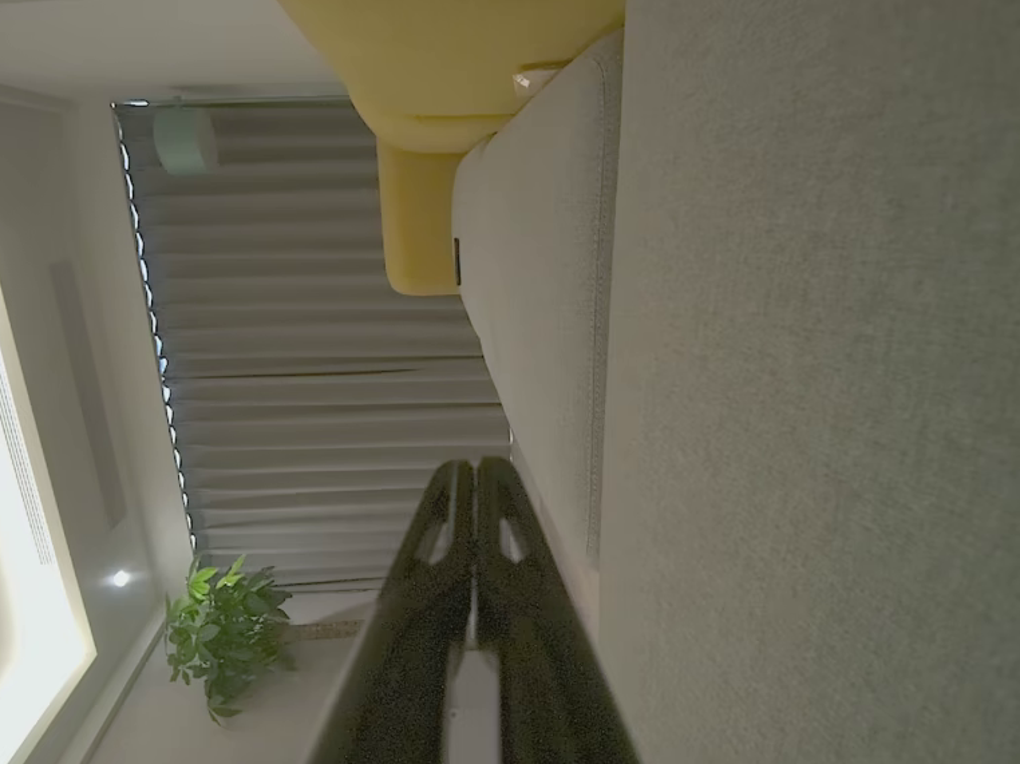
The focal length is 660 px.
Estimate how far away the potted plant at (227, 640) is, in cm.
338.6
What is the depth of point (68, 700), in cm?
319.5
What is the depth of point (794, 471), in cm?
20.0
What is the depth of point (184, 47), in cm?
217.5
